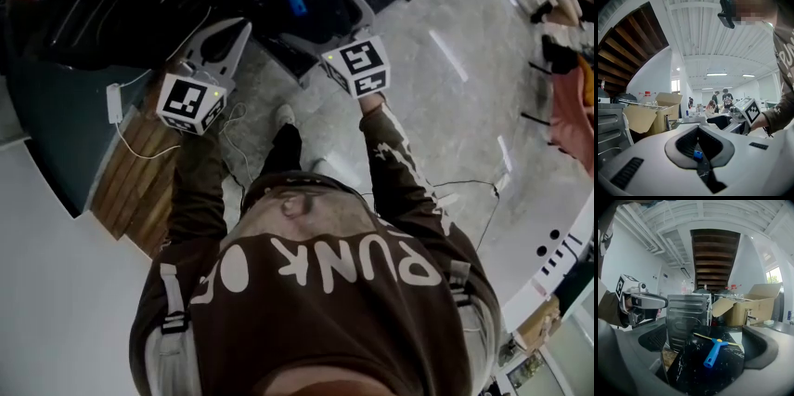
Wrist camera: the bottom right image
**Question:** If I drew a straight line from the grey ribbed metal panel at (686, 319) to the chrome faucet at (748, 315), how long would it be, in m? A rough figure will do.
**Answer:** 0.65 metres

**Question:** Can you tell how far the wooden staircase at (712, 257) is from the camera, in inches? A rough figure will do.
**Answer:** 61 inches

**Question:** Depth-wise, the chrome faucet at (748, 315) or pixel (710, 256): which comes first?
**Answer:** The chrome faucet at (748, 315)

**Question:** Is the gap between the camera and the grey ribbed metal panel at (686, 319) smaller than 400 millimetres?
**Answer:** No

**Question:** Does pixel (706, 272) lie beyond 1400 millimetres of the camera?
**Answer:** Yes

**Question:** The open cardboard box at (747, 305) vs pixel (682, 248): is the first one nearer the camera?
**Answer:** Yes

